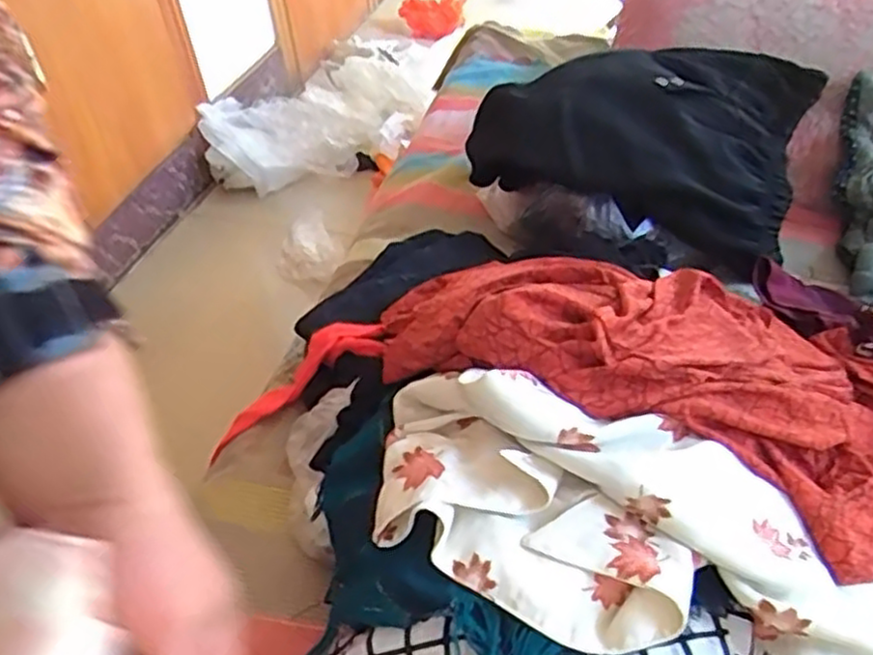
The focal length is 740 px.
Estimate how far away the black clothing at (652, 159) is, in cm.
82.3
